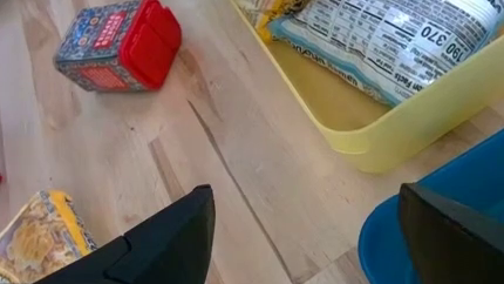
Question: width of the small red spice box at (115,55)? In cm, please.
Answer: 9.7 cm

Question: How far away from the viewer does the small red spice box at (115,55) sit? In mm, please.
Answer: 281 mm

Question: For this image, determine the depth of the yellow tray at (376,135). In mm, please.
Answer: 164 mm

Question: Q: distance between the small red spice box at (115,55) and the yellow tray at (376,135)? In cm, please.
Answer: 21.0 cm

